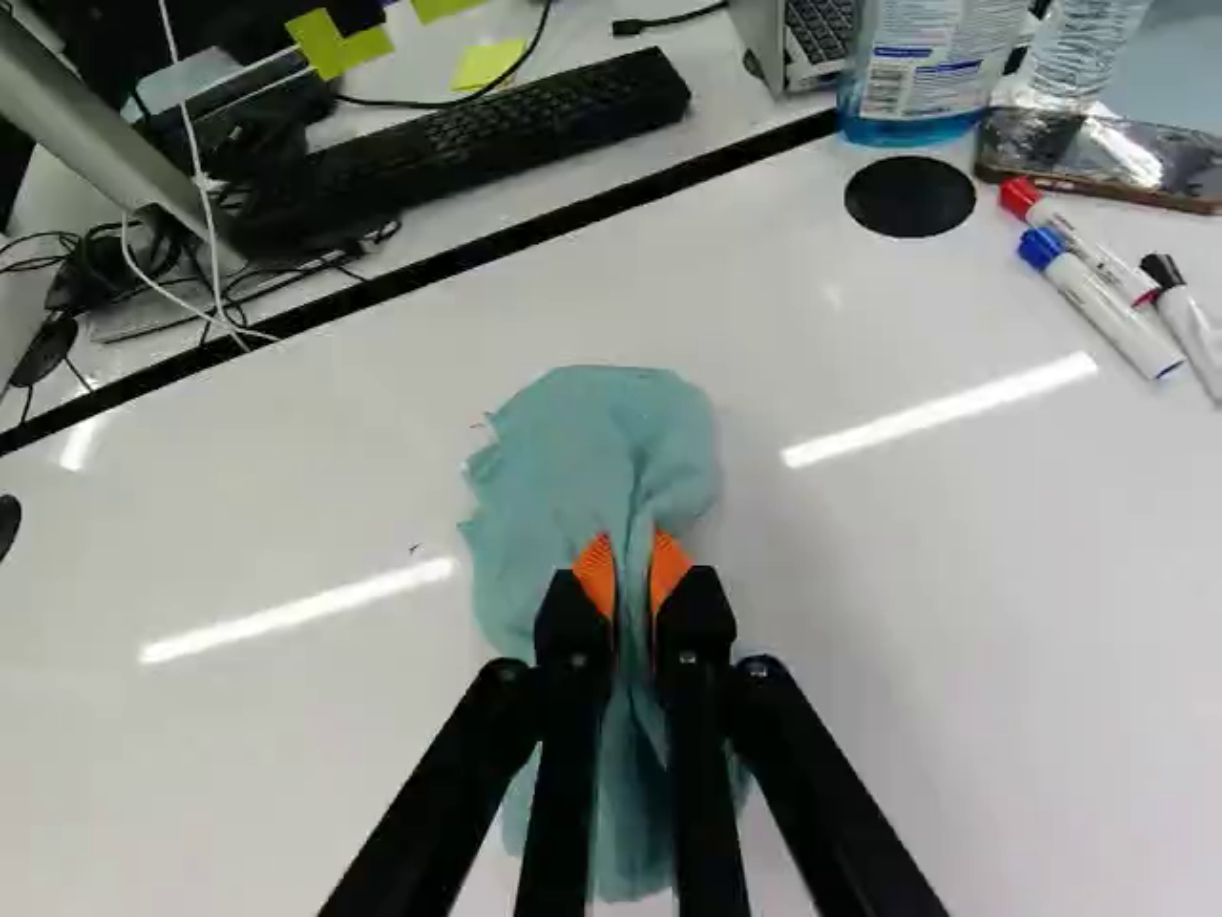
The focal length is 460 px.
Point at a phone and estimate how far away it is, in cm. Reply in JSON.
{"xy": [1079, 153], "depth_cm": 31.6}
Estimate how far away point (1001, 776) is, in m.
0.197
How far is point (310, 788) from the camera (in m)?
0.245
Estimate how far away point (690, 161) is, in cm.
40.1
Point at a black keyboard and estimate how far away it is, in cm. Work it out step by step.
Location: (340, 191)
Edge pixels: (234, 232), (675, 71)
Size in pixels = sqrt((675 - 234)^2 + (232 - 71)^2) = 469 px
Physical size: about 44.0 cm
Depth = focal length * physical size / size in pixels = 460 * 44.0 / 469 = 43.2 cm
